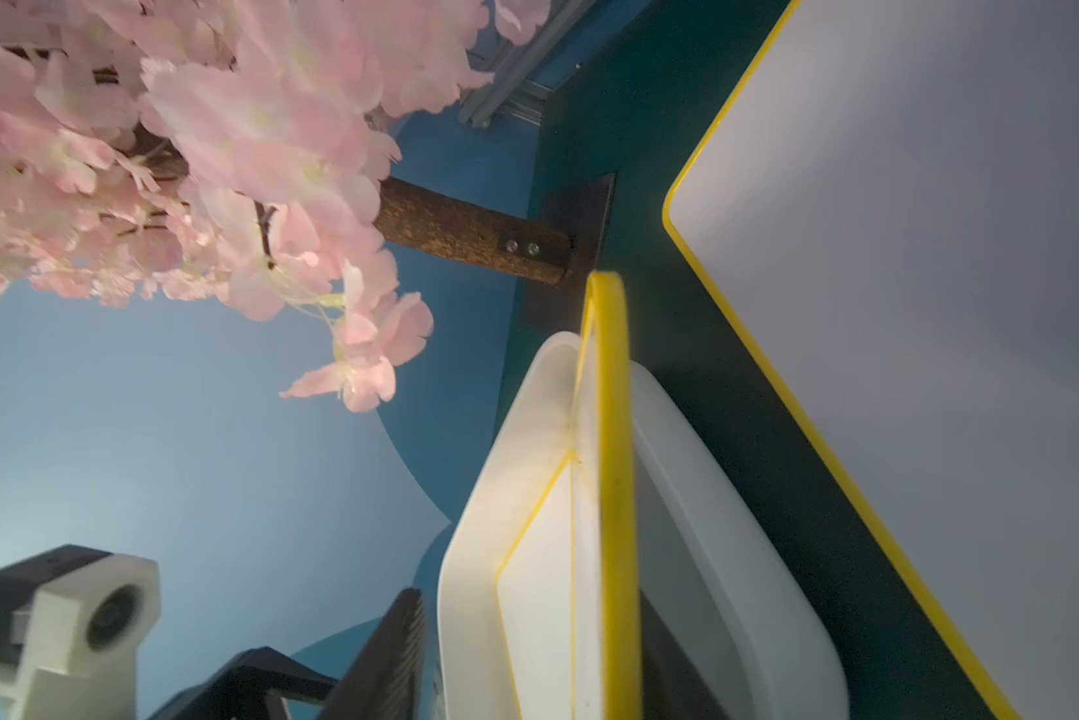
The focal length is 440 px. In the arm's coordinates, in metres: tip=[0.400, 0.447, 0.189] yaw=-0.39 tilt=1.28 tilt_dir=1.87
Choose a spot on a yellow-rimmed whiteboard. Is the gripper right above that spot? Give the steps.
Yellow-rimmed whiteboard: pixel (525, 716)
Spot straight below the gripper: (925, 596)
Gap right in the picture ≈ -0.314 m
Gap up in the picture ≈ -0.112 m
Picture right, in the arm's axes = (cos(yaw), sin(yaw)) = (cos(-0.39), sin(-0.39)) = (0.925, -0.380)
Picture up, in the arm's axes = (-sin(yaw), cos(yaw)) = (0.380, 0.925)
Move = gap right * picture right + gap up * picture up = -0.314 * (0.925, -0.380) + (-0.112) * (0.380, 0.925) = (-0.333, 0.016) m
Target = tip + move = (0.400, 0.447) + (-0.333, 0.016) = (0.067, 0.463) m
Length of the move = sqrt((-0.333)^2 + 0.016^2) = 0.333 m
Lined up (within 0.02 m)? 0.333 >= 0.02, so no
